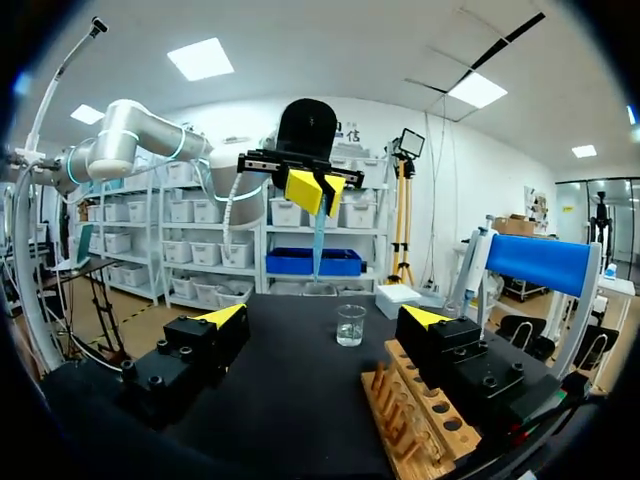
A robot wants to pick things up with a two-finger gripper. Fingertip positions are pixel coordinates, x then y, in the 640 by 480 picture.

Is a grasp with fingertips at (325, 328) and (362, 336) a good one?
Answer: No

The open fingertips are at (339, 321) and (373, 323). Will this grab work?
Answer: No

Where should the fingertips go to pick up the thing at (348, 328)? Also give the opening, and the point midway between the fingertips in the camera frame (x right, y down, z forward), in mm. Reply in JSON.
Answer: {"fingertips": [[331, 321], [368, 323]], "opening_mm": 85, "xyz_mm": [58, 200, 444]}

